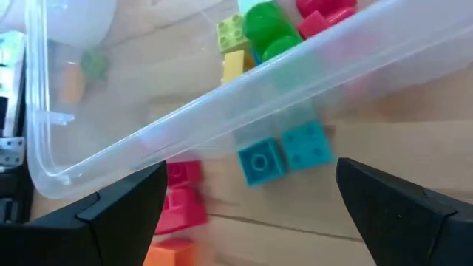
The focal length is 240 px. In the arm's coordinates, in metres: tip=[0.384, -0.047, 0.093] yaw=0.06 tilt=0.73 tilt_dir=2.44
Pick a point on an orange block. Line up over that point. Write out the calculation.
Orange block: pixel (173, 252)
Going straight down, the gripper lands at: (318, 169)
Gap right in the image ~ -0.127 m
Gap up in the image ~ -0.079 m
Image right, in the arm's axes = (cos(yaw), sin(yaw)) = (cos(0.06), sin(0.06)) = (0.998, 0.060)
Image up, in the arm's axes = (-sin(yaw), cos(yaw)) = (-0.060, 0.998)
Move = gap right * image right + gap up * image up = -0.127 * (0.998, 0.060) + (-0.079) * (-0.060, 0.998) = (-0.122, -0.086) m
New position = tip + move = (0.384, -0.047) + (-0.122, -0.086) = (0.262, -0.133) m
Distance to move = sqrt((-0.122)**2 + (-0.086)**2) = 0.149 m
Already lined up (within 0.02 m)? 0.149 >= 0.02, so no
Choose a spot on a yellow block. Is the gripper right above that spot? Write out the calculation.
Yellow block: pixel (239, 62)
Going straight down, the gripper lands at: (318, 169)
Gap right in the image ~ -0.054 m
Gap up in the image ~ 0.090 m
Image right, in the arm's axes = (cos(yaw), sin(yaw)) = (cos(0.06), sin(0.06)) = (0.998, 0.060)
Image up, in the arm's axes = (-sin(yaw), cos(yaw)) = (-0.060, 0.998)
Move = gap right * image right + gap up * image up = -0.054 * (0.998, 0.060) + 0.090 * (-0.060, 0.998) = (-0.059, 0.087) m
New position = tip + move = (0.384, -0.047) + (-0.059, 0.087) = (0.325, 0.040) m
Distance to move = sqrt((-0.059)**2 + 0.087**2) = 0.105 m
Lined up (within 0.02 m)? 0.105 >= 0.02, so no
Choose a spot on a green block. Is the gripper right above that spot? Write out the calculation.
Green block: pixel (233, 41)
Going straight down, the gripper lands at: (318, 169)
Gap right in the image ~ -0.060 m
Gap up in the image ~ 0.112 m
Image right, in the arm's axes = (cos(yaw), sin(yaw)) = (cos(0.06), sin(0.06)) = (0.998, 0.060)
Image up, in the arm's axes = (-sin(yaw), cos(yaw)) = (-0.060, 0.998)
Move = gap right * image right + gap up * image up = -0.060 * (0.998, 0.060) + 0.112 * (-0.060, 0.998) = (-0.067, 0.108) m
New position = tip + move = (0.384, -0.047) + (-0.067, 0.108) = (0.317, 0.061) m
Distance to move = sqrt((-0.067)**2 + 0.108**2) = 0.127 m
Lined up (within 0.02 m)? 0.127 >= 0.02, so no
